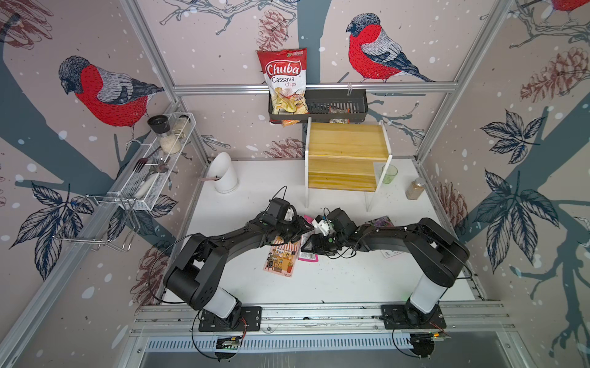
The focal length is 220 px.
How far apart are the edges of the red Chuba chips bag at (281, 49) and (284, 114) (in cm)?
23.6
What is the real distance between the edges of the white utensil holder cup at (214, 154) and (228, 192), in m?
0.19
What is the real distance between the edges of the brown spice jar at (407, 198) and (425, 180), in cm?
11.8
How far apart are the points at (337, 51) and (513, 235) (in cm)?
89.3
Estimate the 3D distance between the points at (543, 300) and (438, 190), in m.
0.55
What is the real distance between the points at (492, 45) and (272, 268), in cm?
114.9
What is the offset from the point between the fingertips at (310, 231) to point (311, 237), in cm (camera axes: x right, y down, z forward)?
0.2, 0.5, -7.0
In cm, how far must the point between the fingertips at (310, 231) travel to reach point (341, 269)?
18.7
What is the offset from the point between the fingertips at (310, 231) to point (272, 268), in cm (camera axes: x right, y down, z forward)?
-14.4, 13.7, -1.8
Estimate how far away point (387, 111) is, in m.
1.10
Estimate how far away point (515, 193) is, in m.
0.72
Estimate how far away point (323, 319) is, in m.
0.76
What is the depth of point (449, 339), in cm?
69.6
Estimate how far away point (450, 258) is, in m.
0.48
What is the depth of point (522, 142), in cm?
68.8
